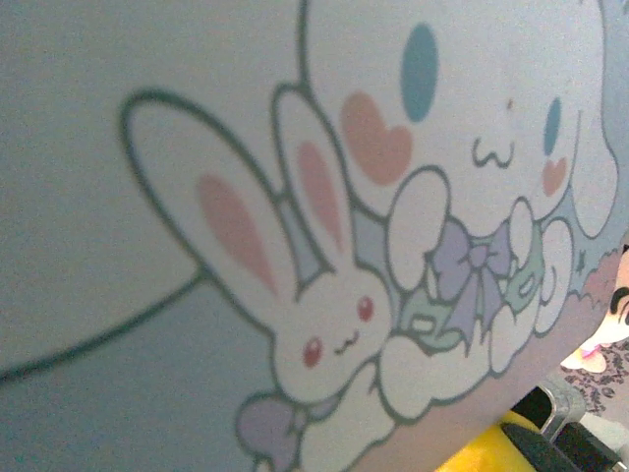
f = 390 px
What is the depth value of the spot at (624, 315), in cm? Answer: The spot at (624, 315) is at a depth of 37.3 centimetres.
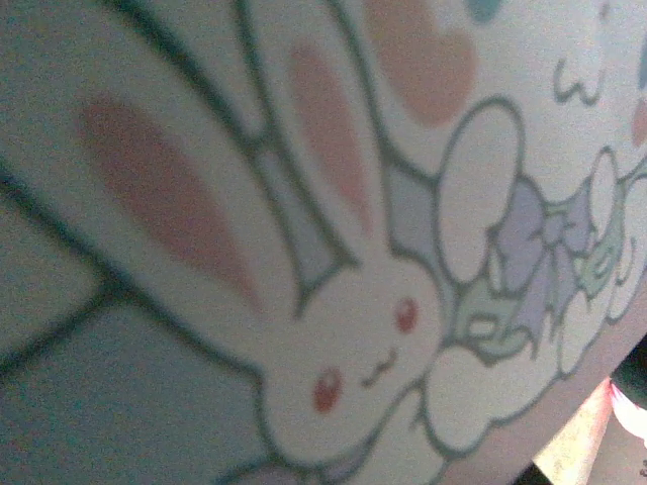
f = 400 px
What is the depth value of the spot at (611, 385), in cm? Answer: The spot at (611, 385) is at a depth of 41.1 centimetres.
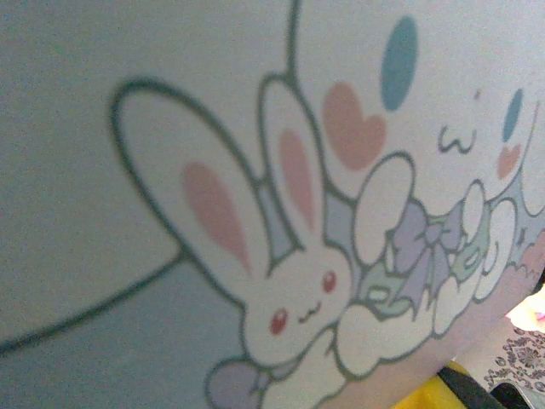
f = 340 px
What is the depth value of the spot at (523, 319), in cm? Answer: The spot at (523, 319) is at a depth of 41.8 centimetres.
